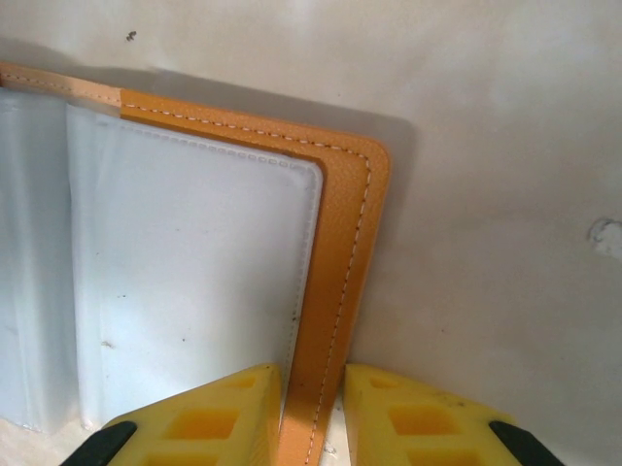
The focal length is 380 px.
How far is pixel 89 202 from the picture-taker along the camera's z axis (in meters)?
0.090

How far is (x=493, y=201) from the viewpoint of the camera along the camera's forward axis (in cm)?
7.1

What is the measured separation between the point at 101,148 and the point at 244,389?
61 mm

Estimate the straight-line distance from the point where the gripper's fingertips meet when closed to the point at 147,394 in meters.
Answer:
0.047

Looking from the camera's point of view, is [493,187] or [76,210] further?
[76,210]

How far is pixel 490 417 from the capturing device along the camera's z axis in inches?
2.55

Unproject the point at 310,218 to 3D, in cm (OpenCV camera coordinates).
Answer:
(0.0, -0.4, 7.5)

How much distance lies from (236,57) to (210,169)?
0.024 meters

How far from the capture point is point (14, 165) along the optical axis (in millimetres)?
83

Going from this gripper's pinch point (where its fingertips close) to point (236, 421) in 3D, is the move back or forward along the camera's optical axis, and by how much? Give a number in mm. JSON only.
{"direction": "back", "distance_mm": 28}

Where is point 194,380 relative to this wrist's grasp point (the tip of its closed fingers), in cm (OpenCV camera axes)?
(-3.0, 0.1, 0.4)

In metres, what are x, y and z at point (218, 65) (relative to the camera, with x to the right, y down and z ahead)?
(-0.020, -0.036, 0.080)

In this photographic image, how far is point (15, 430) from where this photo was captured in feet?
0.479

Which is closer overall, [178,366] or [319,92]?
[319,92]

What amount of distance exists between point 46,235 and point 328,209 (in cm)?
6.9

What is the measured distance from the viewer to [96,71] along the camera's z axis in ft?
0.295

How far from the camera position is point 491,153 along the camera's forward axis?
6.9 centimetres

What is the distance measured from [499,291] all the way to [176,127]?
0.240ft

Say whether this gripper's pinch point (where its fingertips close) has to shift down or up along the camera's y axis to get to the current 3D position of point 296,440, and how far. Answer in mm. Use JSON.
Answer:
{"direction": "down", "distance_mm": 17}

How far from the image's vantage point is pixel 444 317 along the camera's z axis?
80mm

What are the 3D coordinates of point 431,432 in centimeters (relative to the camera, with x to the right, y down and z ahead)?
(2.3, 3.7, 7.1)

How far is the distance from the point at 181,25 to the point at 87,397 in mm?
106

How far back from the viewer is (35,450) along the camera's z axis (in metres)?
0.145

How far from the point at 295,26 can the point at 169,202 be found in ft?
0.146

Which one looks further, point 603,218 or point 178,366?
point 178,366
